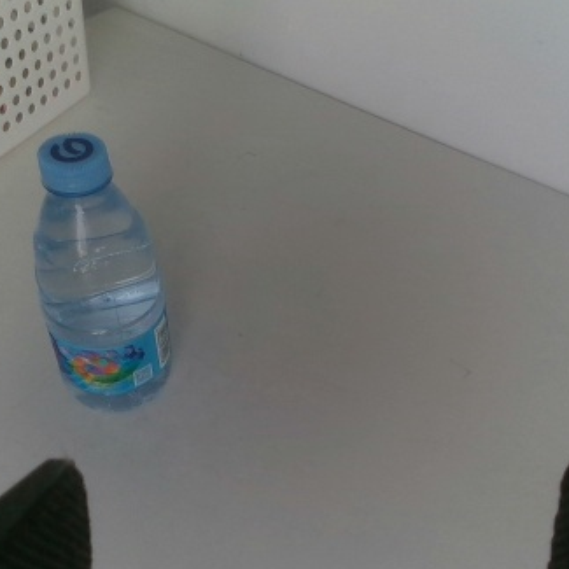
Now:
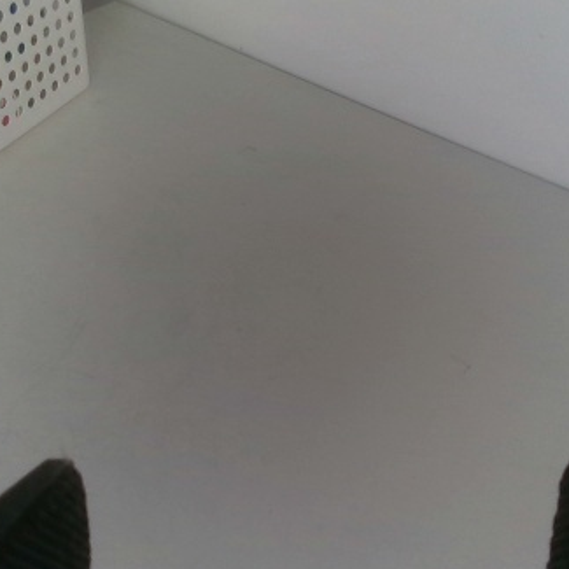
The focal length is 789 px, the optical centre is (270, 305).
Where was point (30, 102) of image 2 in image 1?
[31, 108]
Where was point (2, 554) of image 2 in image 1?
on the gripper
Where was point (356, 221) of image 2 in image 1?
[356, 225]
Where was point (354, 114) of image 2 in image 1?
[354, 119]
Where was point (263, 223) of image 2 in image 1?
[263, 227]
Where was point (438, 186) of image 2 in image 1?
[438, 190]
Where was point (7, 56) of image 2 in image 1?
[8, 63]
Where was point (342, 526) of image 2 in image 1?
[343, 529]
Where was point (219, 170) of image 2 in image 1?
[219, 175]
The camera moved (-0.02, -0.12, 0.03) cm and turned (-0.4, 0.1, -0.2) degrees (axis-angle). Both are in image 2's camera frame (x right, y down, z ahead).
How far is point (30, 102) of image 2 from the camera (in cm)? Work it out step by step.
Same point in image 1: (31, 108)
Lens distortion: small
Without the rotation = (31, 108) rotated by (0.4, -0.1, 0.2) degrees = (30, 101)
Shift in y = 101 - 102 = -1 px, too small to triangulate
Estimated depth ≈ 66.0 cm
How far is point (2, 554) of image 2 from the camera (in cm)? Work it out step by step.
Same point in image 1: it moves with the camera, so can't triangulate
Estimated depth ≈ 8.8 cm
